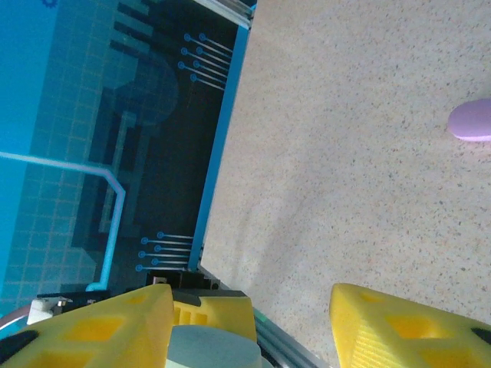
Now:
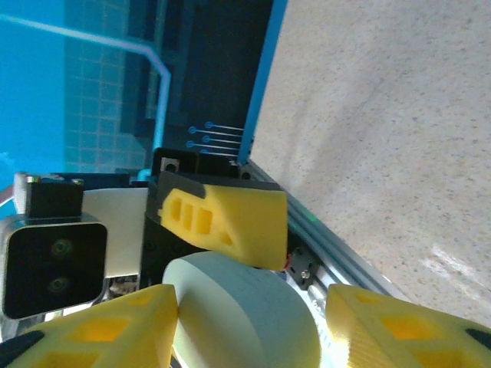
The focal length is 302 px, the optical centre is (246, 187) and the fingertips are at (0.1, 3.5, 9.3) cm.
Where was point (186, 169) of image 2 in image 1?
[173, 285]
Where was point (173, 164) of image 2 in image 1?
[162, 281]
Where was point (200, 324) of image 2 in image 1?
out of view
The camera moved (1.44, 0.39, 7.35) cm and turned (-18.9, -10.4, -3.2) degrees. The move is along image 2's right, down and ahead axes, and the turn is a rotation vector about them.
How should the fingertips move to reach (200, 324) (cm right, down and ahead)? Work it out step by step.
Same point in image 1: out of view, so can't triangulate
Depth ≈ 8.4 cm
Right of the camera = (x - centre x) * depth / focal length = (200 - 246) * 8.4 / 302 = -1.3 cm
Down from the camera = (y - centre y) * depth / focal length = (324 - 187) * 8.4 / 302 = 3.8 cm
Offset = (right, down, depth) - fingertips = (-1.3, 3.8, 8.4) - (0.1, 3.5, 9.3) = (-1.4, 0.3, -0.9) cm
Between the fingers? yes
